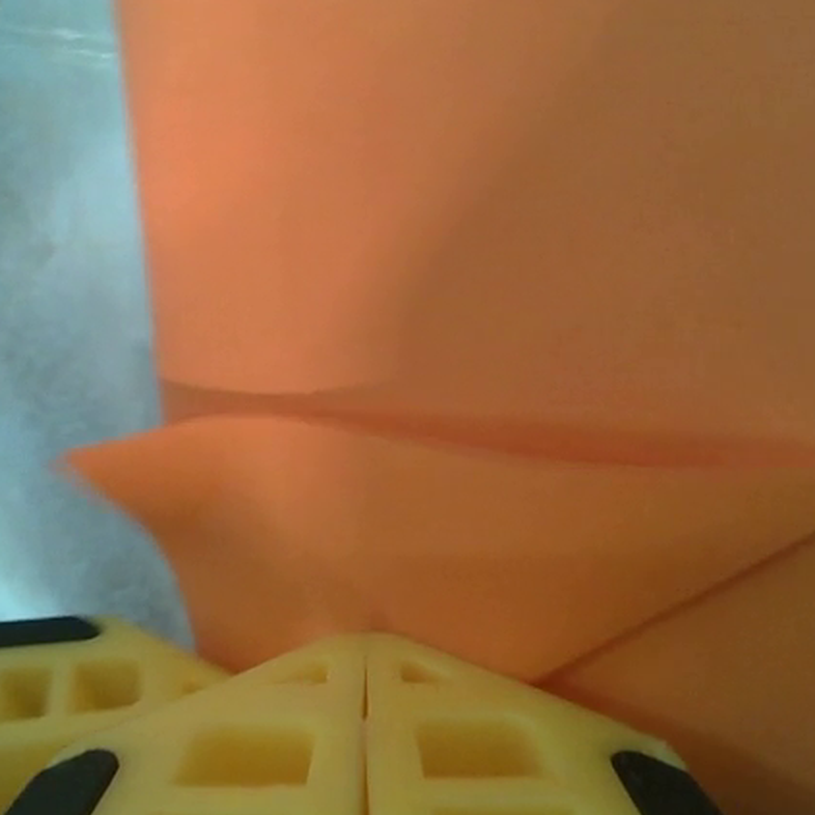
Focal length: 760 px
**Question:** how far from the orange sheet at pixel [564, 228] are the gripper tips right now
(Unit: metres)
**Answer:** Something like 0.058 metres.

